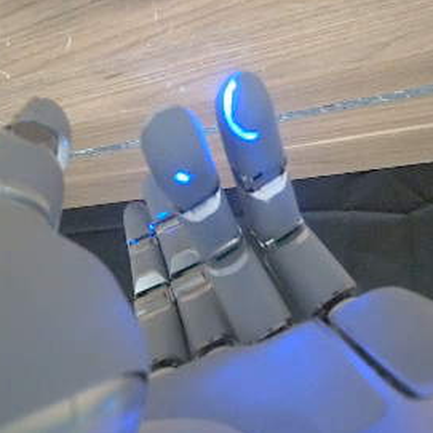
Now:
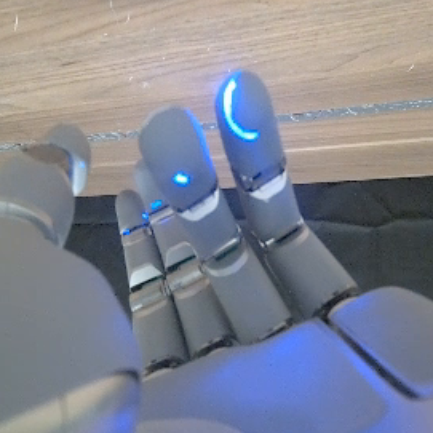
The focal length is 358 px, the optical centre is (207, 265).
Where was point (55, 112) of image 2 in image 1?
[96, 123]
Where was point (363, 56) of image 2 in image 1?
[395, 44]
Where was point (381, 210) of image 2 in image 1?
[412, 196]
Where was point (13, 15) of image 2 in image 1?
[67, 36]
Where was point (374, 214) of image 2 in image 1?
[406, 201]
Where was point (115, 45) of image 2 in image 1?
[157, 55]
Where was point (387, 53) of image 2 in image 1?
[419, 38]
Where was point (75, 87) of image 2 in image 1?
[117, 97]
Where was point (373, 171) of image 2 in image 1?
[403, 158]
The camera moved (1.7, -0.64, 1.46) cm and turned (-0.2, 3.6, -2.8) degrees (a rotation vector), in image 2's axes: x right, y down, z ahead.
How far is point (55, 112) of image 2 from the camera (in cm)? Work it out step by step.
In image 1: (96, 123)
Lens distortion: small, but non-square pixels can throw off triangulation
Depth ≈ 35.2 cm
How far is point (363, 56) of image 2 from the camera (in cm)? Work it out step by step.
In image 1: (395, 44)
Lens distortion: small, but non-square pixels can throw off triangulation
Depth ≈ 26.1 cm
